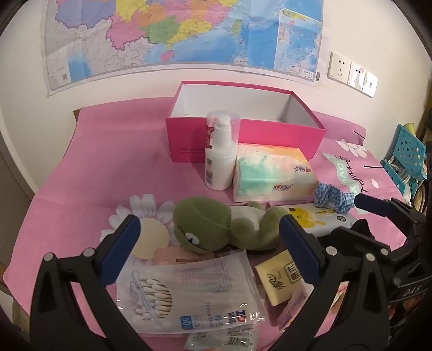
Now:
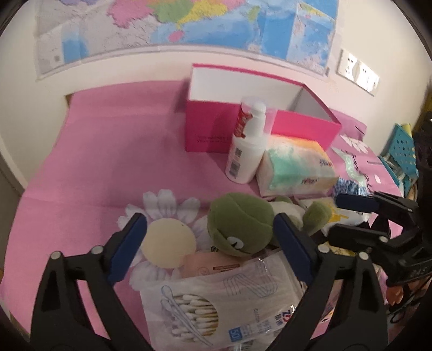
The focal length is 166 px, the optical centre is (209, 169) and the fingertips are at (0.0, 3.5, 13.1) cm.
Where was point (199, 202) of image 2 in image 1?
[174, 204]
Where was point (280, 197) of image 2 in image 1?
[251, 203]
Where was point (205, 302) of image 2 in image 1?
[163, 288]
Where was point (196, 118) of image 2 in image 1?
[177, 132]
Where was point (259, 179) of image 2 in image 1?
[234, 186]
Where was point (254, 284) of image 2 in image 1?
[209, 279]
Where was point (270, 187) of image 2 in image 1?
[240, 193]
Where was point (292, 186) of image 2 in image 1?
[263, 192]
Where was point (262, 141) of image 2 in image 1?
[231, 151]
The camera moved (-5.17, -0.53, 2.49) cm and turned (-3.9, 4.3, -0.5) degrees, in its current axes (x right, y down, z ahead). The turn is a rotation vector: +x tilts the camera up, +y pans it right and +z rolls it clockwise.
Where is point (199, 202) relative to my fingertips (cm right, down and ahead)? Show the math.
In image 1: (174, 204)
Lens distortion: small
Without the rotation = (174, 204) rotated by (3.9, -4.3, 0.5) degrees = (161, 193)
Disparity in x = 161 − 199 = -38 px
Pixels from centre = 161 − 209 = -48 px
Depth = (focal length × move right − pixels from centre × move ahead) / disparity = (166 × (-5.17) − (-48) × 2.49) / (-38) = (-858.22 − (-119.52)) / (-38) = -738.7 / (-38) = 19.4 cm
Right of the camera = (x − centre x) × depth / focal length = (199 − 209) × 19.4 / 166 = -1.2 cm
Down from the camera = (y − centre y) × depth / focal length = (202 − 169) × 19.4 / 166 = 3.9 cm
From the fingertips = (right, down, depth) − fingertips = (-1.2, 3.9, 19.4) − (0.0, 3.5, 13.1) = (-1.2, 0.4, 6.3) cm
Between the fingers? no
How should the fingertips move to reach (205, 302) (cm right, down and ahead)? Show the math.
In image 1: (163, 288)
Lens distortion: too large to triangulate
Estimated depth ≈ 10.7 cm
Right of the camera ≈ -0.4 cm
Down from the camera ≈ 11.2 cm
From the fingertips = (right, down, depth) − fingertips = (-0.4, 11.2, 10.7) − (0.0, 3.5, 13.1) = (-0.4, 7.7, -2.4) cm
Between the fingers? no
